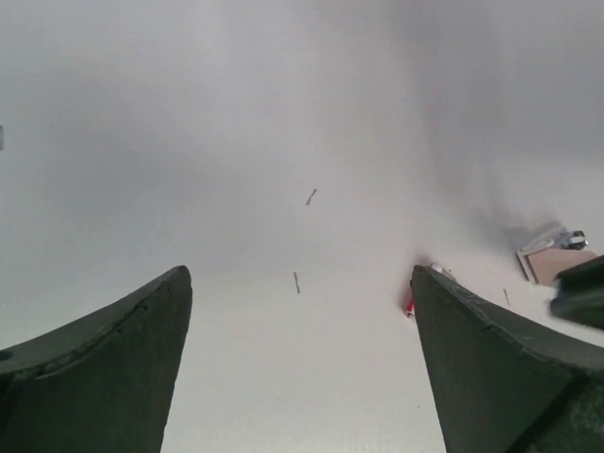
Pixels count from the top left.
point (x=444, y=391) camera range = 11.5 centimeters.
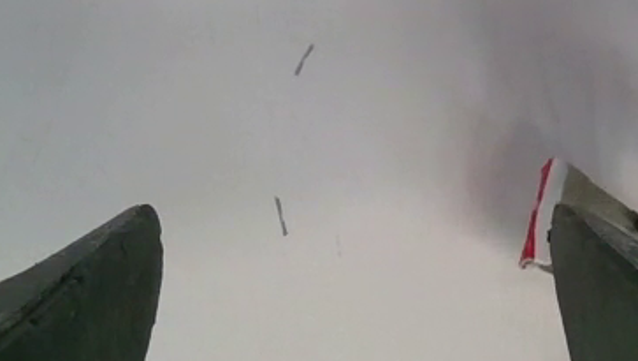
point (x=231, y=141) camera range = 24.4 centimeters.
